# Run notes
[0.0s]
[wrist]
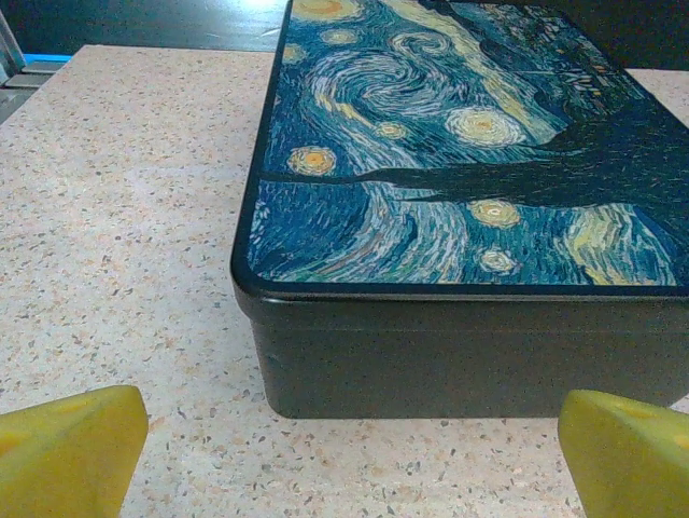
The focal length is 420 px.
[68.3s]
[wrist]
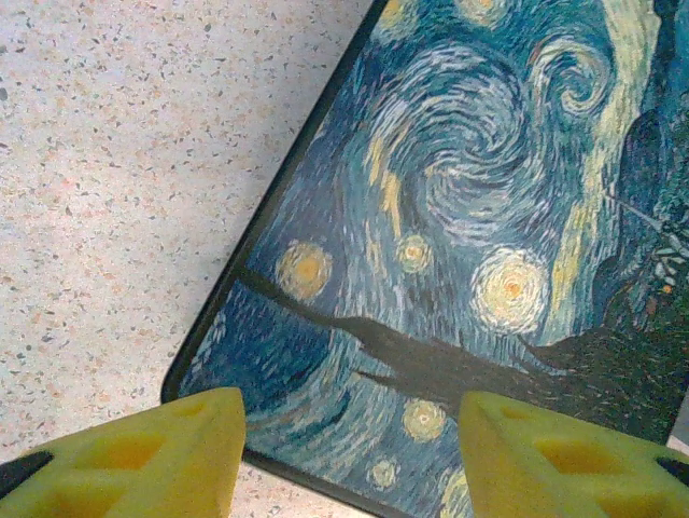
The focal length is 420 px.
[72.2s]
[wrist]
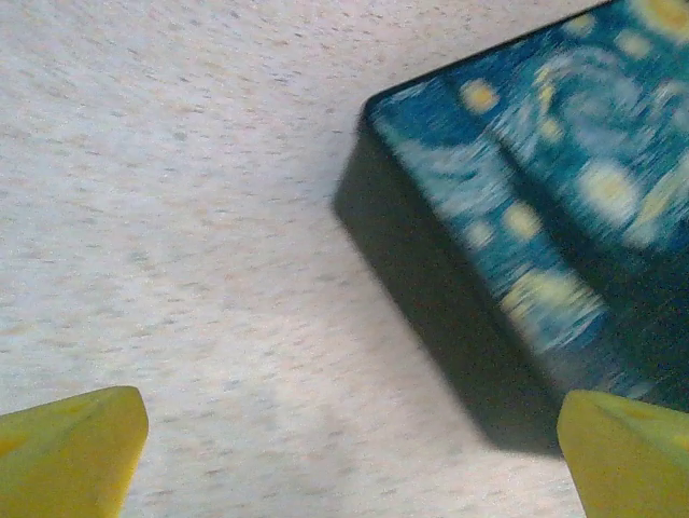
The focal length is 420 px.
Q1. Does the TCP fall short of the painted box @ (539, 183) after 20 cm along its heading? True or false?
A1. false

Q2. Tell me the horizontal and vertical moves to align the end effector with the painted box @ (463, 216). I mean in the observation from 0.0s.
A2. Centering the claw on the painted box @ (463, 216) means moving it 3 cm right and 3 cm up.

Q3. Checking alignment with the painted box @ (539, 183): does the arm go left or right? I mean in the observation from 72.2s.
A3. The painted box @ (539, 183) lies to the gripper's right.

